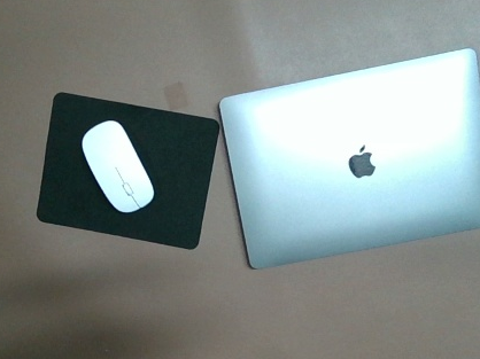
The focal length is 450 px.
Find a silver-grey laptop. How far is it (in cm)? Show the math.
Position in the image: (362, 160)
Opposite edges: (346, 73), (379, 245)
Apparent span = √((379 − 346)² + (245 − 73)²) = 175 px
Actual span ≈ 20.9 cm
Distance = focal length × actual span ÷ apparent span = 450 × 20.9 ÷ 175 = 53.7 cm
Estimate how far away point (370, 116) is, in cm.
52.3
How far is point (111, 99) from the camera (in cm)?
53.7
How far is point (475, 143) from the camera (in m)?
0.522
